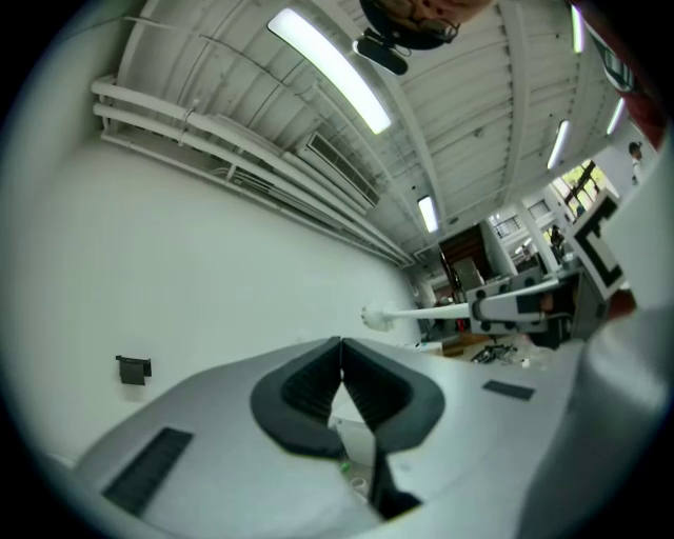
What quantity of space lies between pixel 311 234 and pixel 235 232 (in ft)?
3.044

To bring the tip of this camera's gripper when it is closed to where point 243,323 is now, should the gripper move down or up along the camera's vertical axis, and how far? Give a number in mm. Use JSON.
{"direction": "down", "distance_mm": 326}

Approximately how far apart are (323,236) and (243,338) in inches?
61.42

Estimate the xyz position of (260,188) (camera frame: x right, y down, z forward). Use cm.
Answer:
(-78.0, -80.3, 141.0)

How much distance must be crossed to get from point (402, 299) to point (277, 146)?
3731 millimetres

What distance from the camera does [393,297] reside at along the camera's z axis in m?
3.216

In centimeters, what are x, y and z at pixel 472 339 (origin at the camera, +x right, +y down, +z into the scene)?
(288.5, 153.3, 264.1)

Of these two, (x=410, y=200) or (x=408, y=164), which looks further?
(x=410, y=200)

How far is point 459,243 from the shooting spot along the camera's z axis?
139.03 inches

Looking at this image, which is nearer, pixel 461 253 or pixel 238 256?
pixel 238 256

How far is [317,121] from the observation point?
111.3 centimetres

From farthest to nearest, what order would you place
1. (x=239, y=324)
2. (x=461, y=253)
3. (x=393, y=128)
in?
(x=461, y=253) > (x=393, y=128) > (x=239, y=324)

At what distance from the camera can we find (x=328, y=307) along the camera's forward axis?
1651 millimetres

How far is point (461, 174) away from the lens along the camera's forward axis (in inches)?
73.92

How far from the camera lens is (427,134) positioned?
1343 mm

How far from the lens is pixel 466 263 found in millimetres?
3131

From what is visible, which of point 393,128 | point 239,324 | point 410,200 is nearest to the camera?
point 239,324

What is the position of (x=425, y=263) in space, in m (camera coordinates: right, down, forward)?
(2.668, -0.143, 4.457)

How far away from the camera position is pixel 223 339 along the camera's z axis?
818 mm

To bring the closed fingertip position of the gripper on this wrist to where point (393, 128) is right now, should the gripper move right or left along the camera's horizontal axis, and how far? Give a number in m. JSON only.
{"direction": "right", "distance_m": 0.562}

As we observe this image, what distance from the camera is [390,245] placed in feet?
10.289

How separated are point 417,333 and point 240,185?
446.8cm

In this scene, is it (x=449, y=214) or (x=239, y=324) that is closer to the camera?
(x=239, y=324)

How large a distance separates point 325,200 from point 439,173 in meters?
1.721

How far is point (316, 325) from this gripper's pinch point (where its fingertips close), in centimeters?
143.2

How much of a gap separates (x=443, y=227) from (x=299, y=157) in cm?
321.0

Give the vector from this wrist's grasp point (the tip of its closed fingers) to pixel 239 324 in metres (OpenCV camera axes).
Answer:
(-0.669, 0.327, 0.825)
